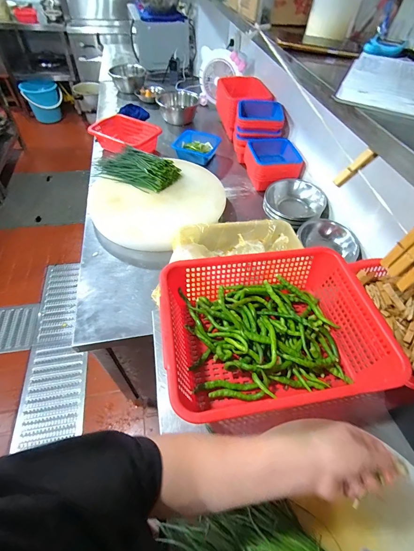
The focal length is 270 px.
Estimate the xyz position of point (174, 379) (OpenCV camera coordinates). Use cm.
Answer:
(-4.9, 15.7, 40.9)

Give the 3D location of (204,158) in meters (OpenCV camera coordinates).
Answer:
(-0.011, -0.498, 1.151)

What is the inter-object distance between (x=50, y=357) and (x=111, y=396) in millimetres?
433

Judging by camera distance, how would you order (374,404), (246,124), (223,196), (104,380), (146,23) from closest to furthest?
(374,404), (223,196), (246,124), (104,380), (146,23)

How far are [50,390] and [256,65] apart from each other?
1.93 m

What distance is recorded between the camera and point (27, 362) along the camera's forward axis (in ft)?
4.69

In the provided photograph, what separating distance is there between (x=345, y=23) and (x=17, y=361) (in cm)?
187.5

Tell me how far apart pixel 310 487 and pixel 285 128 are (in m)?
1.19

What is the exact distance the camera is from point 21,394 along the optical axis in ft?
4.41

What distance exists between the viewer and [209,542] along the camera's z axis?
369 mm

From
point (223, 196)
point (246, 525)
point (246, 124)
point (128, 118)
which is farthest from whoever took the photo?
point (128, 118)

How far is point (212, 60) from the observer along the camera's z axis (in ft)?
4.71

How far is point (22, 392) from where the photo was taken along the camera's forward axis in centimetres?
134.6

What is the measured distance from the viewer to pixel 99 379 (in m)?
1.47

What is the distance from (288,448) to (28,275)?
6.725 feet

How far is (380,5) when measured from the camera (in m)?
0.54

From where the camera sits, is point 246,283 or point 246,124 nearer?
point 246,283

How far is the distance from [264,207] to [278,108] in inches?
20.42

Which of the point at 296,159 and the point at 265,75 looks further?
the point at 265,75

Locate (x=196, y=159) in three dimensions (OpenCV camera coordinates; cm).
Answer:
(-4.4, -49.1, 114.5)

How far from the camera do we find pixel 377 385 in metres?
0.42

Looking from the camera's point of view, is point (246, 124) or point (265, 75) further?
point (265, 75)

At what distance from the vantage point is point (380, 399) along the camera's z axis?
51.1 cm
